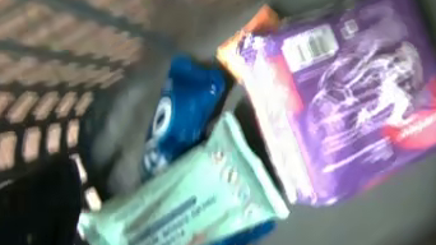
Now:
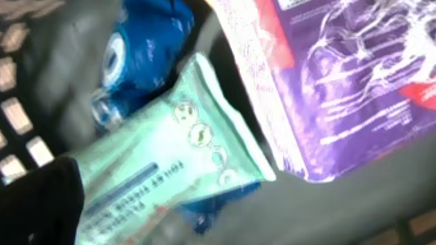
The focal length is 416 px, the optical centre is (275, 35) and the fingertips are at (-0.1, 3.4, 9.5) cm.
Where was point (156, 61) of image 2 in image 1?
[194, 119]
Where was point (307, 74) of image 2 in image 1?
[312, 117]
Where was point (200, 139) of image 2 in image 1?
[229, 178]
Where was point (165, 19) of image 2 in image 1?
[202, 85]
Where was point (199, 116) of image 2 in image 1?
[229, 160]
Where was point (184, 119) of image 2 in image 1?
[217, 161]
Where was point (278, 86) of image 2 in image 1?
[292, 125]
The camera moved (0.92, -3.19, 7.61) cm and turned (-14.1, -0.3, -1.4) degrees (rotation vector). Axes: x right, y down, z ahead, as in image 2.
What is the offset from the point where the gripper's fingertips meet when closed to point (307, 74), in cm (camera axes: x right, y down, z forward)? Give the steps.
In image 1: (312, 117)
Lens distortion: small
Without the rotation = (312, 117) rotated by (14.1, 0.3, 1.4) degrees = (313, 14)
Disparity in y = 14 - 74 = -60 px
Pixels from centre = 14 - 35 = -21 px
Depth = (focal length × move down - pixels from centre × move ahead) / disparity = (416 × (-3.19) - (-21) × 7.61) / (-60) = (-1327.04 - (-159.81)) / (-60) = -1167.23 / (-60) = 19.5 cm
Right of the camera = (x - centre x) × depth / focal length = (307 - 275) × 19.5 / 416 = 1.5 cm
Down from the camera = (y - centre y) × depth / focal length = (74 - 35) × 19.5 / 416 = 1.8 cm
Offset = (right, down, depth) - fingertips = (1.5, 1.8, 19.5) - (-0.1, 3.4, 9.5) = (1.6, -1.6, 10.0) cm
If I closed now, would that point be between the fingertips? no
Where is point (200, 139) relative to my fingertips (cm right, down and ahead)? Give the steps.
In image 1: (229, 178)
Lens distortion: small
Without the rotation = (229, 178) rotated by (14.1, 0.3, 1.4) degrees = (231, 69)
Disparity in y = 69 - 139 = -70 px
Pixels from centre = 69 - 35 = 34 px
Depth = (focal length × move down - pixels from centre × move ahead) / disparity = (416 × (-3.19) - 34 × 7.61) / (-70) = (-1327.04 - 258.74) / (-70) = -1585.78 / (-70) = 22.7 cm
Right of the camera = (x - centre x) × depth / focal length = (200 - 275) × 22.7 / 416 = -4.1 cm
Down from the camera = (y - centre y) × depth / focal length = (139 - 35) × 22.7 / 416 = 5.7 cm
Offset = (right, down, depth) - fingertips = (-4.1, 5.7, 22.7) - (-0.1, 3.4, 9.5) = (-4.0, 2.3, 13.2) cm
If I closed now, would that point be between the fingertips? no
